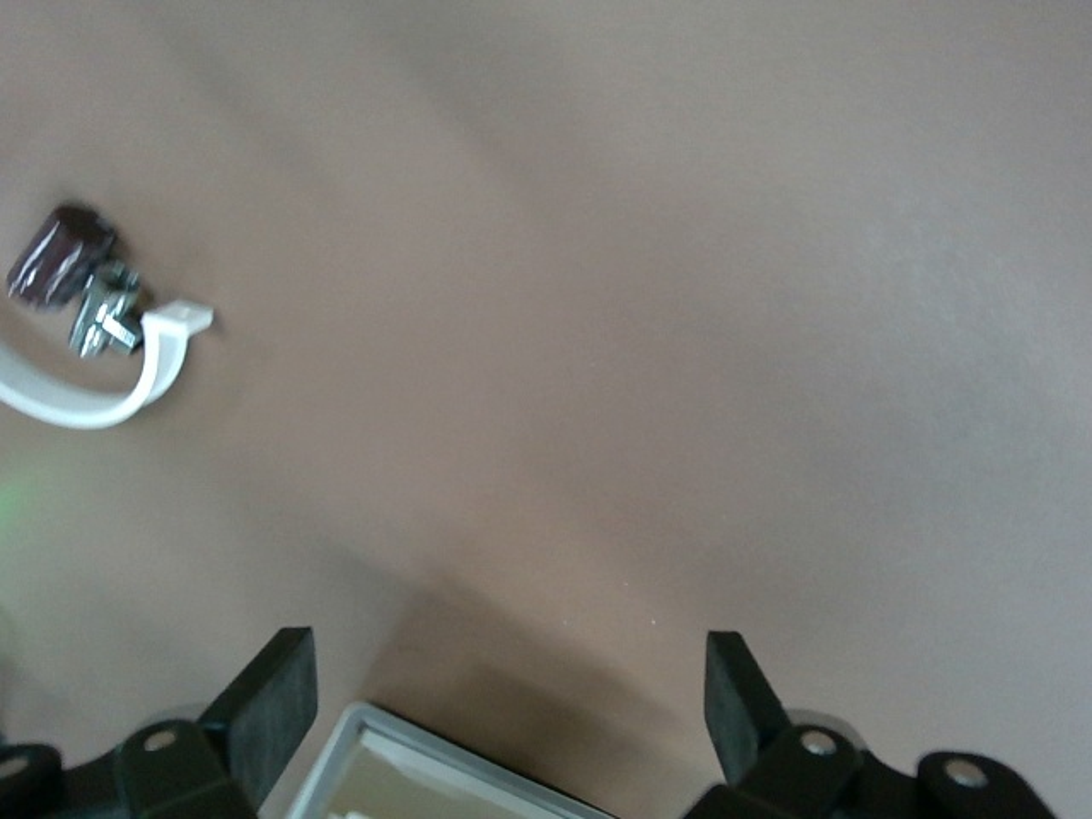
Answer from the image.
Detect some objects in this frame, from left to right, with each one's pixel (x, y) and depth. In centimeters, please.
- metal connector: [108, 316]; 36.0 cm
- white curved plastic strip: [166, 331]; 35.1 cm

